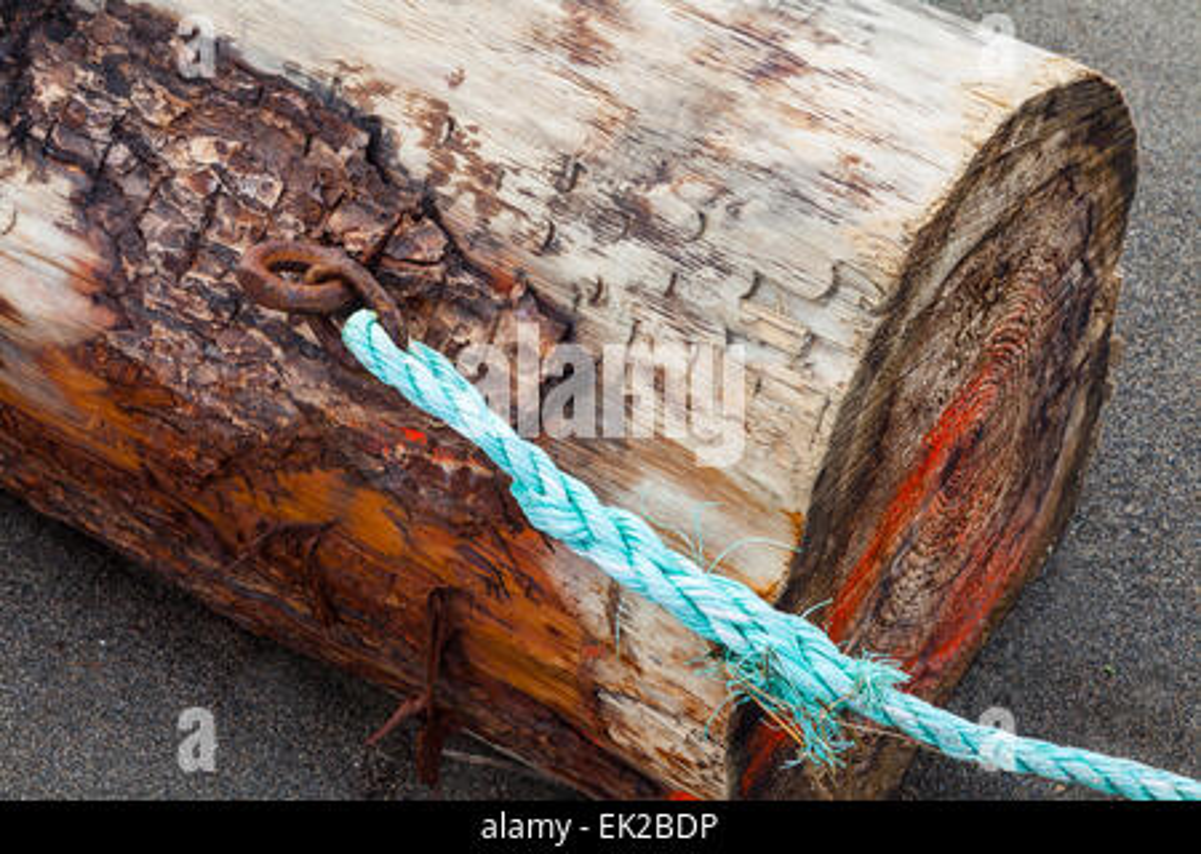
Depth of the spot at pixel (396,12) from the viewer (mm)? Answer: 1230 millimetres.
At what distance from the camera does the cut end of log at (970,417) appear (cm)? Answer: 133.0 centimetres.
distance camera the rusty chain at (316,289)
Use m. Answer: 1.175 metres.
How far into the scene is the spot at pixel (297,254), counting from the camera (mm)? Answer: 1193 millimetres.
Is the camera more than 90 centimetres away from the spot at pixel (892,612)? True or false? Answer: True.
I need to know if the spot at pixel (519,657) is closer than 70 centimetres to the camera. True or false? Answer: False.
